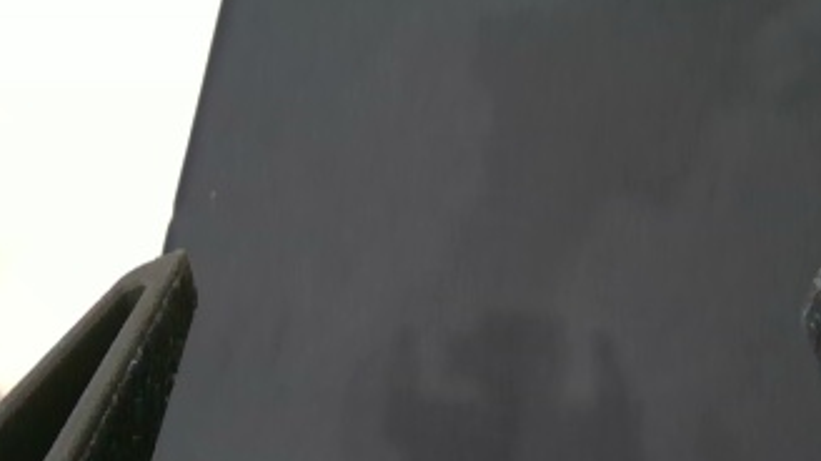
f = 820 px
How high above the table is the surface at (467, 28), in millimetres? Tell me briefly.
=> It's 0 millimetres up.
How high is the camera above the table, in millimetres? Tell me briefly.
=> The camera is at 436 millimetres.
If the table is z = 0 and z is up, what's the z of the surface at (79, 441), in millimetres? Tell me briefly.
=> It's 358 millimetres up.
